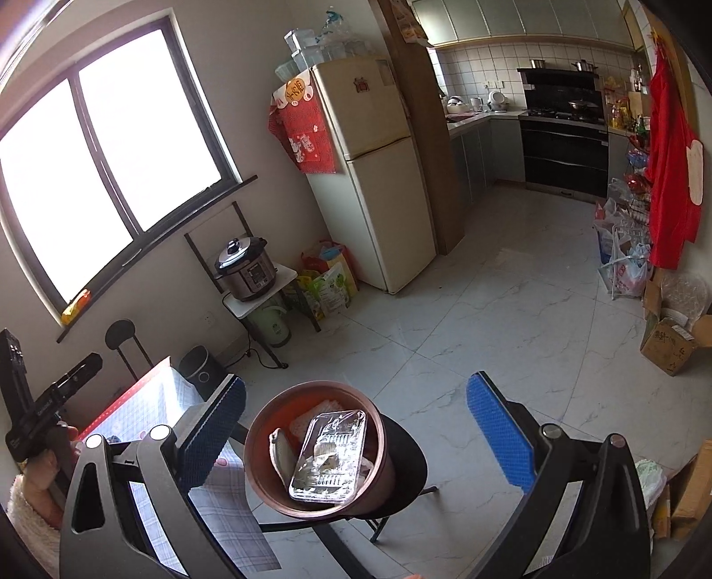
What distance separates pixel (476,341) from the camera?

1.26 metres

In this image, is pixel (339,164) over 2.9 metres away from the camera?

no

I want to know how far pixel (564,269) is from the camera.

1.38 metres

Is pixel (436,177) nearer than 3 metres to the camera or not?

yes

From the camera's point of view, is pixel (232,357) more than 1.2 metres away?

yes

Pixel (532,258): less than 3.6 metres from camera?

yes

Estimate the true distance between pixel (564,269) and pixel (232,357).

2.27 metres

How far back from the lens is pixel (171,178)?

1.26 metres

